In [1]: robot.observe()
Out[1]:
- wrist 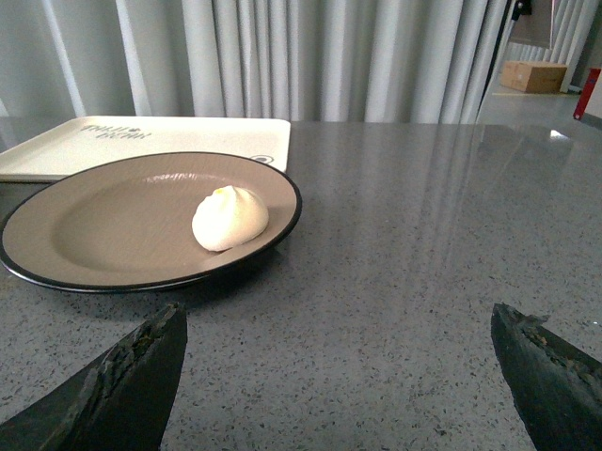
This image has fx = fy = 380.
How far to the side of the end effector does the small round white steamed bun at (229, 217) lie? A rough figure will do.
Left: 0.06 m
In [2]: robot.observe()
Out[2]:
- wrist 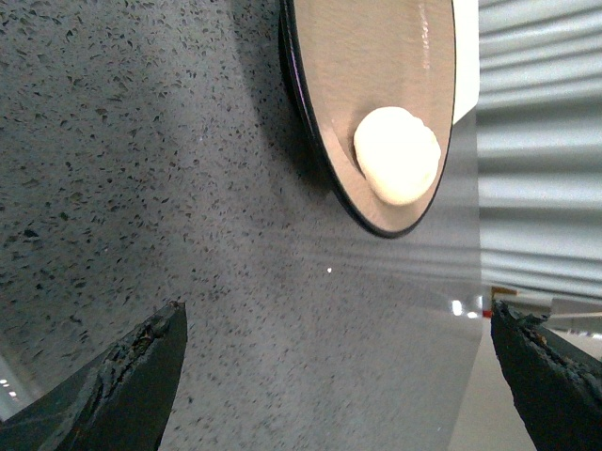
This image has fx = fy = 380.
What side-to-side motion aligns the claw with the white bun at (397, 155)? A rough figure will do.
Right: 0.04 m
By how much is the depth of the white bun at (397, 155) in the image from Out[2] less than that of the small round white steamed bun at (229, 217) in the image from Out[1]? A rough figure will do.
0.06 m
